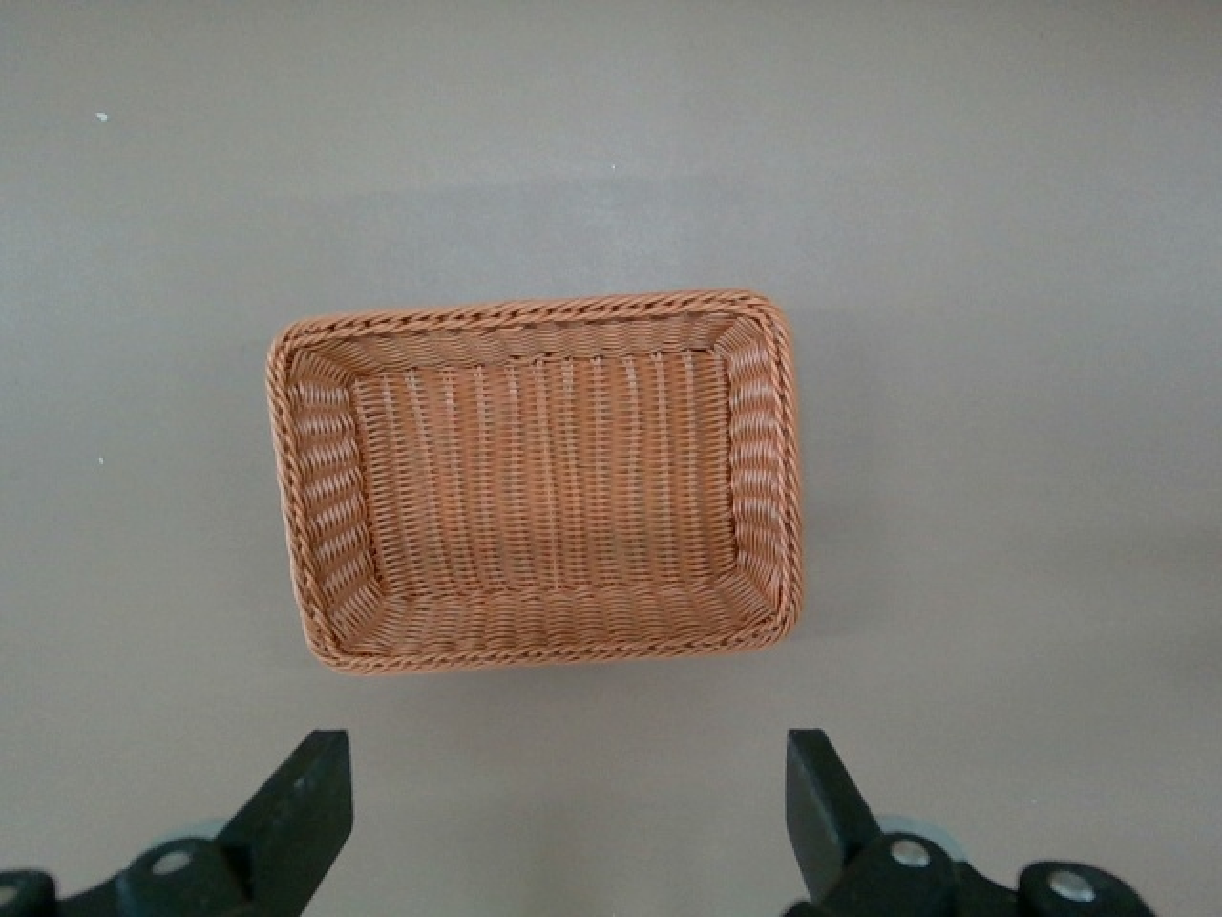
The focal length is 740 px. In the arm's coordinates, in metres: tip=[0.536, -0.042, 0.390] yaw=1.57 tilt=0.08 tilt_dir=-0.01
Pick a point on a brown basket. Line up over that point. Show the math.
Brown basket: at (524, 482)
Going straight down, the gripper lands at: (603, 464)
Offset right in the picture: about -0.059 m
Offset up in the picture: about -0.012 m
Picture right, in the arm's axes = (cos(yaw), sin(yaw)) = (cos(1.57), sin(1.57)) = (0.001, 1.000)
Picture up, in the arm's axes = (-sin(yaw), cos(yaw)) = (-1.000, 0.001)
Move = offset right * picture right + offset up * picture up = -0.059 * (0.001, 1.000) + (-0.012) * (-1.000, 0.001) = (0.012, -0.059) m
New position = tip + move = (0.536, -0.042) + (0.012, -0.059) = (0.548, -0.101) m
Length of the move = sqrt(0.012^2 + (-0.059)^2) = 0.060 m
Already lined up (within 0.02 m)? 0.060 >= 0.02, so no
